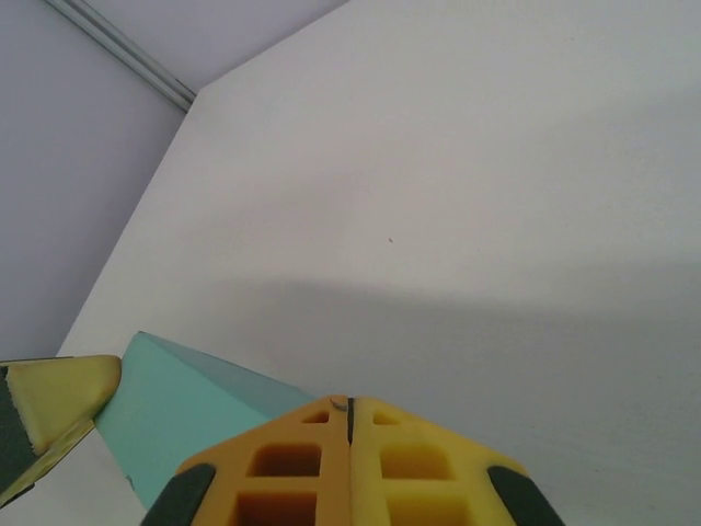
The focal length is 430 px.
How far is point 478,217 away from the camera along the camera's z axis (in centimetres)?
23.2

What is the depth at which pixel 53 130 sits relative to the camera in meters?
0.599

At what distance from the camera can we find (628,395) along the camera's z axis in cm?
15.2

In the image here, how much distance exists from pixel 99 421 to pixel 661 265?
0.787 feet

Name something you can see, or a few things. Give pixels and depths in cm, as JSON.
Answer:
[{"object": "box", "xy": [186, 416], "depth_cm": 14.5}]

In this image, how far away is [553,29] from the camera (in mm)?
262

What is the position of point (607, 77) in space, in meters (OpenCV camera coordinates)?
(0.133, -0.097, 0.221)

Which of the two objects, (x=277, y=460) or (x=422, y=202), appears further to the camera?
(x=422, y=202)

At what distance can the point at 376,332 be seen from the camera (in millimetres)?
238

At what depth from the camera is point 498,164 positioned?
9.41 inches

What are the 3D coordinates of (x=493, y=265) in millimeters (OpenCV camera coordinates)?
(70, 2, 212)

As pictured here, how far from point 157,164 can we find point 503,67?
0.615 m

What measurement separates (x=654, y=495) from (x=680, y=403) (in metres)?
0.031

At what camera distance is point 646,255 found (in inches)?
6.68

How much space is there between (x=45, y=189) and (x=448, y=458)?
69.5 cm

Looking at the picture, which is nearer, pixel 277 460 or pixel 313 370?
pixel 277 460

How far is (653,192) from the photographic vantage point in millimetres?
180
